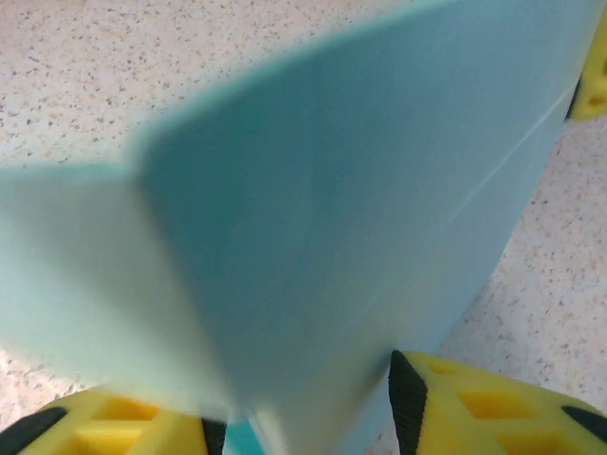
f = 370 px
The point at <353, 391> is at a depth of 9.8 cm.
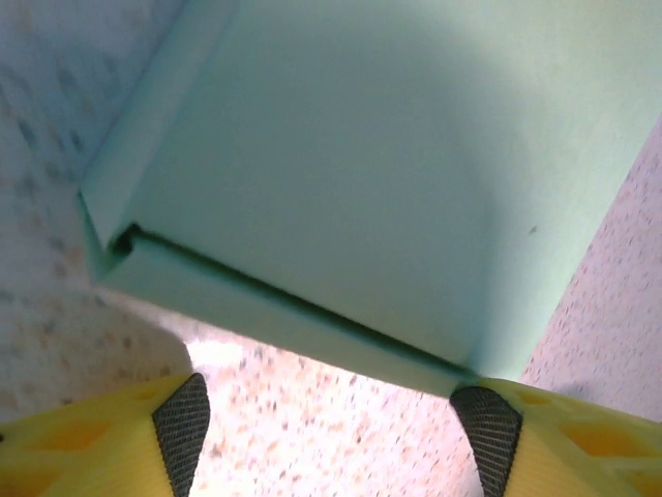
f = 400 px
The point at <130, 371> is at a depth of 8.8 cm.
